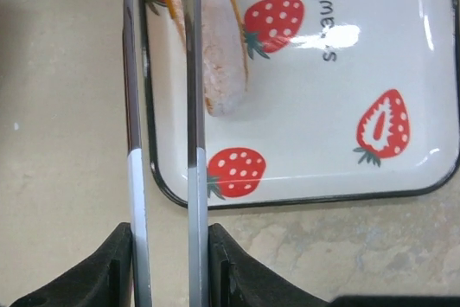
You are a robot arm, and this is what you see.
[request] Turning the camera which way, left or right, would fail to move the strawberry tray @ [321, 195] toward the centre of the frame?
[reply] left
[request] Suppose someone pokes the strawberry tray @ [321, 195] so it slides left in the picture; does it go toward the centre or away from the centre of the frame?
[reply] toward the centre
